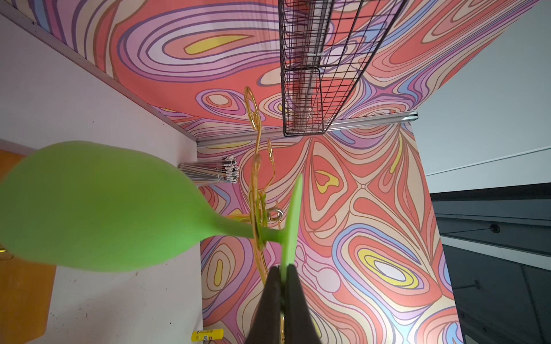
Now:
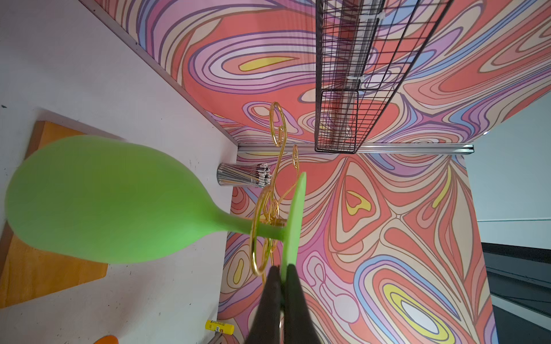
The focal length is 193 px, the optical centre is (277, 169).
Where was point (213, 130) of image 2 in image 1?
[164, 127]
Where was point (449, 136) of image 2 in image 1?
[398, 106]
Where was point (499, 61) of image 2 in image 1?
[438, 31]
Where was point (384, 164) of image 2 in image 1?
[345, 140]
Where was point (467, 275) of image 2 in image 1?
[422, 225]
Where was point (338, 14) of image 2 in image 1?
out of view
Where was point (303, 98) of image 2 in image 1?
[262, 81]
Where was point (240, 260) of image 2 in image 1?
[219, 261]
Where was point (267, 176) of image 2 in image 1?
[234, 170]
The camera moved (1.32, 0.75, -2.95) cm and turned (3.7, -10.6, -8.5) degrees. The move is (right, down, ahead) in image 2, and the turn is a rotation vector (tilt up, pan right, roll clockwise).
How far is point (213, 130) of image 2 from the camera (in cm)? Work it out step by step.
Match in image 1: (164, 127)
Lens distortion: small
With the camera's turn undone = (164, 127) rotated by (-3.7, 10.6, 8.5) degrees = (214, 131)
Shift in x = 214 - 213 = 1 px, too small to triangulate
Depth by eye ~ 68.1 cm
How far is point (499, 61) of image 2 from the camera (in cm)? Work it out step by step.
Match in image 1: (438, 31)
Lens distortion: small, but non-square pixels can throw off triangulation
Depth by eye ~ 42.0 cm
